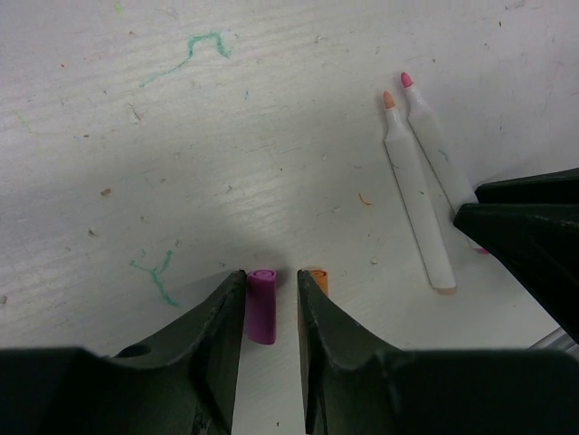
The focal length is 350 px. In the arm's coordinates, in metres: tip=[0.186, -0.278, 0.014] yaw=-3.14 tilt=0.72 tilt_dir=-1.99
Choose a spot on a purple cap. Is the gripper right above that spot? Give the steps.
Purple cap: at (260, 299)
Spot straight below the gripper: (274, 277)
Error right in the image ≈ -0.006 m
Error up in the image ≈ -0.009 m
Image right, in the arm's axes = (cos(yaw), sin(yaw)) = (cos(-3.14), sin(-3.14)) = (-1.000, -0.002)
Image up, in the arm's axes = (-sin(yaw), cos(yaw)) = (0.002, -1.000)
Move = error right × image right + error up × image up = -0.006 × (-1.000, -0.002) + (-0.009) × (0.002, -1.000) = (0.006, 0.009) m
Target = tip + move = (0.186, -0.278) + (0.006, 0.009) = (0.192, -0.269) m
Length of the move = √(0.006² + 0.009²) = 0.011 m
Lined up (within 0.02 m)? 0.011 < 0.02, so yes
